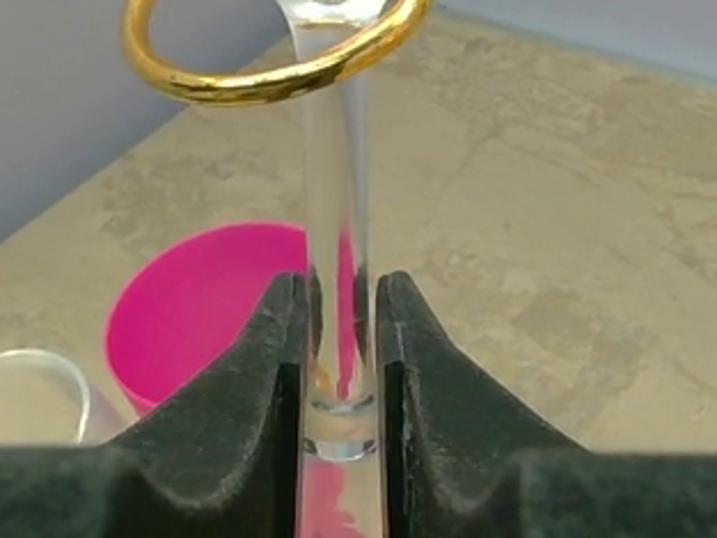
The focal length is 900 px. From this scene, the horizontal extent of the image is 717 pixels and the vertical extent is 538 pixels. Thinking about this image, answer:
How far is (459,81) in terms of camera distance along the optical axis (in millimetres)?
657

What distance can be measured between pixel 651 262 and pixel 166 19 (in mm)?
411

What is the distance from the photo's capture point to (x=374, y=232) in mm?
557

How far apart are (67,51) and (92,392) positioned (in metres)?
0.44

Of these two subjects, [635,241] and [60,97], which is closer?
[635,241]

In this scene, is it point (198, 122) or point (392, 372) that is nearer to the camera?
point (392, 372)

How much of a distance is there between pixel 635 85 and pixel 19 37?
1.408ft

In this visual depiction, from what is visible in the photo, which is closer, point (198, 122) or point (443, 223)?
point (443, 223)

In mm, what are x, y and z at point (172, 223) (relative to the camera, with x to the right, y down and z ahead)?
(-122, -31, 590)

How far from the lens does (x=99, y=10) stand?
64.3 cm

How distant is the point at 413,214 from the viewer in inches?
22.15

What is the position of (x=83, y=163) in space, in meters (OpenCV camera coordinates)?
(-0.211, -0.081, 0.684)

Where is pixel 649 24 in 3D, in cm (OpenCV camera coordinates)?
(21.3, -17.9, 64.6)

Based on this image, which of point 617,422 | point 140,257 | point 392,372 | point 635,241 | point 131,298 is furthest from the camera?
point 140,257

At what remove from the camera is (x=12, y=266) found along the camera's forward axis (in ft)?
1.92

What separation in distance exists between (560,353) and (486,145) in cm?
18.1

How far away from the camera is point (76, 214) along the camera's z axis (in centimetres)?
61.1

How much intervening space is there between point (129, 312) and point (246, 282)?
0.154 feet

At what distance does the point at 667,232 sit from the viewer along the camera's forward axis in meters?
0.52

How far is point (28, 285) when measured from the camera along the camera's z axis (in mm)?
568

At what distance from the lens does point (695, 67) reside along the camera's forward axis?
63.7 centimetres

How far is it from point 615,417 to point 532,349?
57mm

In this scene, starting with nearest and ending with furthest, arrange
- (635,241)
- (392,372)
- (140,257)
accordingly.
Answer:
(392,372), (635,241), (140,257)
